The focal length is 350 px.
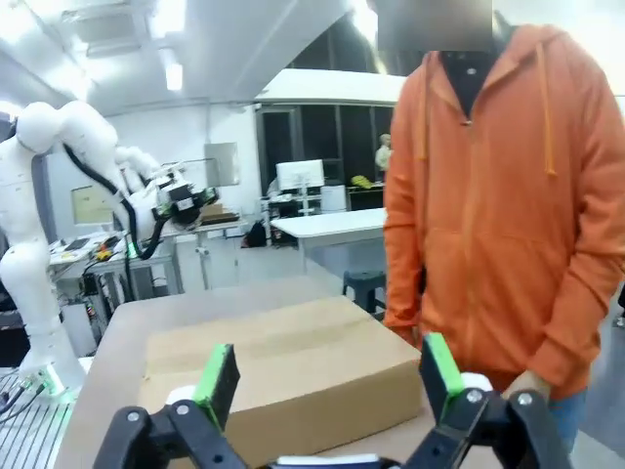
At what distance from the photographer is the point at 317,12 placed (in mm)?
2633

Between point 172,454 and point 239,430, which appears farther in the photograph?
point 239,430

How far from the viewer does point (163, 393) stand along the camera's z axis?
37.2 cm

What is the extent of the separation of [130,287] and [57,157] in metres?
4.268

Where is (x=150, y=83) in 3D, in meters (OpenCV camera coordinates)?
(-2.053, -2.031, 3.802)

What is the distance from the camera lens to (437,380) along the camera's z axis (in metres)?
0.113

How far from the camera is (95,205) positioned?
105.70 inches

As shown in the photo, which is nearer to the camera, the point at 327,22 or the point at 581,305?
the point at 581,305

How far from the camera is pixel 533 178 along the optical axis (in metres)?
0.385

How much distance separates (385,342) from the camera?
41.0 cm

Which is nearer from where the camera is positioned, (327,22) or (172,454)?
(172,454)

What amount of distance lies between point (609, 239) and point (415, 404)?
1.035ft

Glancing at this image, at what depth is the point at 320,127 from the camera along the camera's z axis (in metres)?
5.743

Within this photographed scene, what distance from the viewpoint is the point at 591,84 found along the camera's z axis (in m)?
0.310

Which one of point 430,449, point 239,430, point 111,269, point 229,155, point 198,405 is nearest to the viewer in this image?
point 430,449

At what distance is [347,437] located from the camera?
36.6 centimetres

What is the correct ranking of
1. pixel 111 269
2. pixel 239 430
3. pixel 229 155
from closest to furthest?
pixel 239 430
pixel 111 269
pixel 229 155

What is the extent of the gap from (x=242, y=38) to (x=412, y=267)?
10.872 feet

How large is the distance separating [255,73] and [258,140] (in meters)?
1.439

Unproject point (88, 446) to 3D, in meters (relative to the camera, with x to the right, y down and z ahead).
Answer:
(-0.326, 0.291, 0.375)

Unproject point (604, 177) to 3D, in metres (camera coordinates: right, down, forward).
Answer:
(0.355, -0.082, 0.319)

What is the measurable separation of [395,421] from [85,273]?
2159mm

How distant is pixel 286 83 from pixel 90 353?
15.372ft
